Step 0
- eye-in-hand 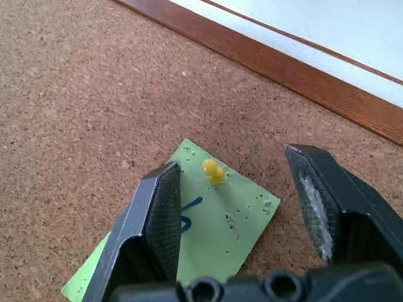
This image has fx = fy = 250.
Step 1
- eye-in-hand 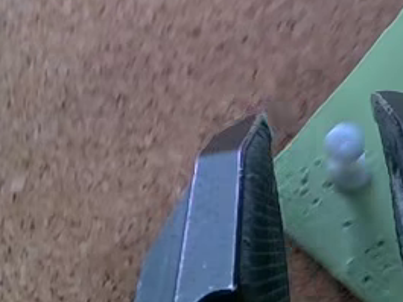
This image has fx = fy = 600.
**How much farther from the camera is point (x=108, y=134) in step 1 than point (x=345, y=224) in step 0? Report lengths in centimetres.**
7.1 cm

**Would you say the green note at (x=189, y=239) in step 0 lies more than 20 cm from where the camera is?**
no

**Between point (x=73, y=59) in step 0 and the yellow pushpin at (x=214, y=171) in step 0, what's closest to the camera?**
the yellow pushpin at (x=214, y=171) in step 0

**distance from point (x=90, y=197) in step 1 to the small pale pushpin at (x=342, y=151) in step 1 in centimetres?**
about 5.3 cm

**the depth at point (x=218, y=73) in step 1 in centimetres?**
about 13.3 cm

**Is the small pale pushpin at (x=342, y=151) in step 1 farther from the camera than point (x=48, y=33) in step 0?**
no

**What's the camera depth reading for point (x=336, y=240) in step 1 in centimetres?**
about 11.4 cm

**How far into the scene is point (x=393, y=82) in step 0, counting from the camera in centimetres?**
about 12.7 cm

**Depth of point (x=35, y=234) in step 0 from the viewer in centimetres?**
about 11.4 cm

